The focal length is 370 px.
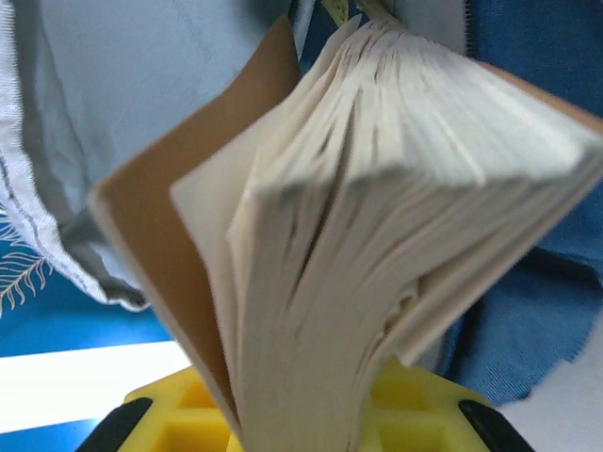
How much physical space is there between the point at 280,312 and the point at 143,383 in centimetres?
73.4

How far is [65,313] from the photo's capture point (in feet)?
2.04

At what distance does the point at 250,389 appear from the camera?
52 mm

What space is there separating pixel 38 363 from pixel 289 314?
0.72m

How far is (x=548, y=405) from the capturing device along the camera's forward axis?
19.3 cm

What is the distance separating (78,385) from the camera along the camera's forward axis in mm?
619

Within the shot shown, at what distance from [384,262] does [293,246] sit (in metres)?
0.01

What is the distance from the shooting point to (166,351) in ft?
2.27

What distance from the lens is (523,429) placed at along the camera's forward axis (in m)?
0.20

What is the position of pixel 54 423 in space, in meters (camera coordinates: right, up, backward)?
(-0.395, -0.318, -0.591)

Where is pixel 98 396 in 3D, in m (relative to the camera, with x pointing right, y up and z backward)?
(-0.347, -0.295, -0.632)

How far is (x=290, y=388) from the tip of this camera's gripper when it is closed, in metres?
0.04

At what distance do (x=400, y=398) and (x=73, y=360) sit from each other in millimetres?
707

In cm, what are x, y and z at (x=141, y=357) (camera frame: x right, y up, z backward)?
(-28.8, -24.0, -67.1)

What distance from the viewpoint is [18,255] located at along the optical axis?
0.60 meters

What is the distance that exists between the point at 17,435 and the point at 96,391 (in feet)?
0.37

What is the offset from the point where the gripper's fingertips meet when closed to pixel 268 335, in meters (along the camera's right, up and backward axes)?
(-0.006, 0.019, 0.044)

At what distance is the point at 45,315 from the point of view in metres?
0.61

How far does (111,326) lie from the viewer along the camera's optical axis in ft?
2.14
